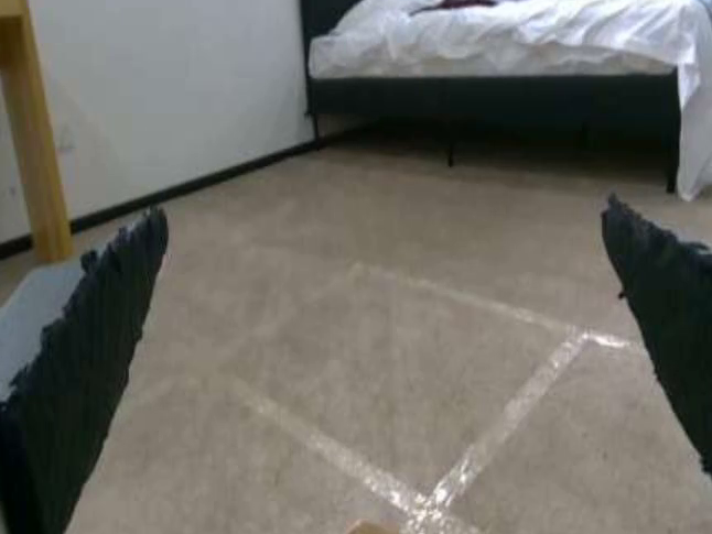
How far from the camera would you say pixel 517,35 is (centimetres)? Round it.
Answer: Roughly 225cm.
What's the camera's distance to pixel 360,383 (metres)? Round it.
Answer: Roughly 1.17m.
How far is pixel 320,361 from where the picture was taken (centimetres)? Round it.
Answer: Roughly 126cm.
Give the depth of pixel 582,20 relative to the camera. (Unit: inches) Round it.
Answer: Roughly 82in.
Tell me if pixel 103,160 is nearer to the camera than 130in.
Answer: Yes.
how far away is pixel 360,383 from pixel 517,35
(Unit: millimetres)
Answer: Roughly 1568mm.
